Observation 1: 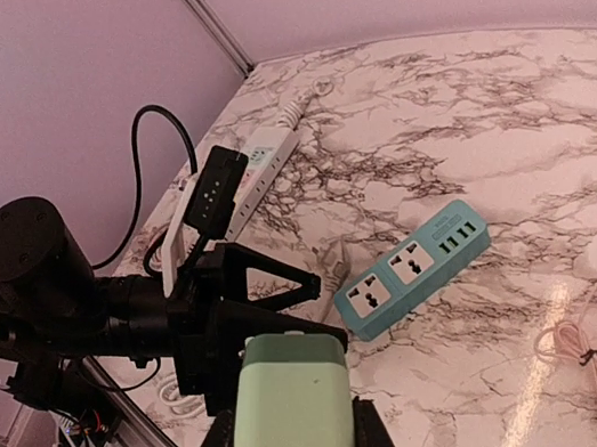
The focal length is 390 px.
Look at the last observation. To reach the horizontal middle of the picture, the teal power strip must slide left.
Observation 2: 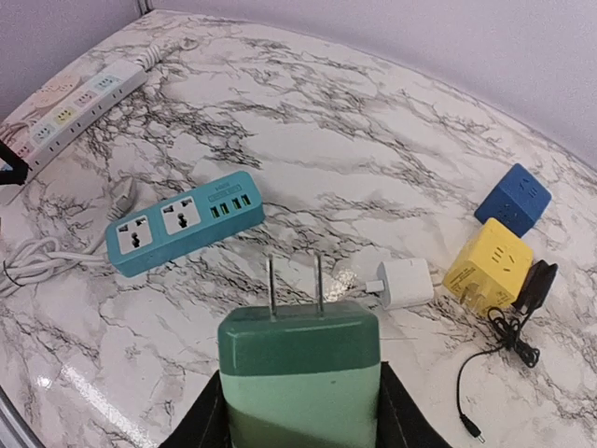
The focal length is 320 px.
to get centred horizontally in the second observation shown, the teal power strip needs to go right.
